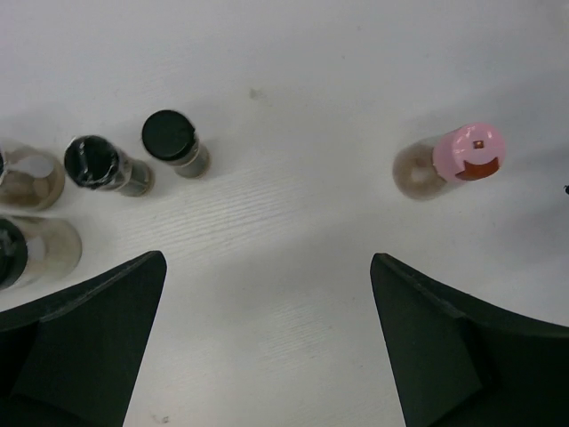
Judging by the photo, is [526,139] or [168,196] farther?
[526,139]

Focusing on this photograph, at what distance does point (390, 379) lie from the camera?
14.66 inches

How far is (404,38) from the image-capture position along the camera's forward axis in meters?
0.392

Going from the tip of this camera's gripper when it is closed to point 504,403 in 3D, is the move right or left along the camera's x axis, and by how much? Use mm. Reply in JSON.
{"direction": "right", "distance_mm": 48}

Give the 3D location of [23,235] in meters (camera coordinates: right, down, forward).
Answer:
(-0.203, 0.013, 0.270)

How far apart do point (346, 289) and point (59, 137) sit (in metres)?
0.342

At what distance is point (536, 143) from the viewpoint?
39.8 cm

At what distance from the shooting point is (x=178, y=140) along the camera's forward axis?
266mm

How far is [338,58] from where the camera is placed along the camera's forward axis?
1.262 ft

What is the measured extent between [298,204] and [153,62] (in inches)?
8.55

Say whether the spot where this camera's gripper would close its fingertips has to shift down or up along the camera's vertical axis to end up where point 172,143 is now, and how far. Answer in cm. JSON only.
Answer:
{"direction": "up", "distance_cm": 7.5}

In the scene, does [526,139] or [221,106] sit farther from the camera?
[526,139]

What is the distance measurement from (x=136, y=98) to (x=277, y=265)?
0.763ft

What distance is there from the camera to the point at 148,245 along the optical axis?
36.1 cm

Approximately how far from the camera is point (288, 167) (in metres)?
0.375

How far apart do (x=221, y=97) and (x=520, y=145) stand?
0.344 meters

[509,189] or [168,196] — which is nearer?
[168,196]

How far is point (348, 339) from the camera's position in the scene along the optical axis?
0.371 m

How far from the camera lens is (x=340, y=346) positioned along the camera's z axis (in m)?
0.370

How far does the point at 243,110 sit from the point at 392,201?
7.50 inches

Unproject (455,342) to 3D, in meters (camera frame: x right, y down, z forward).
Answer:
(0.040, 0.028, 0.079)

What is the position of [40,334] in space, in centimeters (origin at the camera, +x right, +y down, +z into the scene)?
(-5.0, 2.4, 7.2)

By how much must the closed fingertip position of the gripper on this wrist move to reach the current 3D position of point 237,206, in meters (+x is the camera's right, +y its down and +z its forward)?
(-0.040, -0.030, 0.220)

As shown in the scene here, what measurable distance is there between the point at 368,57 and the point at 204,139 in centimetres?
20.4

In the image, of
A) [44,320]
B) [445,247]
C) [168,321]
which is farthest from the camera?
[445,247]

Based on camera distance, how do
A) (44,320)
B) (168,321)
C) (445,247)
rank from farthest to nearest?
(445,247), (168,321), (44,320)

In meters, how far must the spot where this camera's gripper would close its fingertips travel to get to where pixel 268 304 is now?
0.230
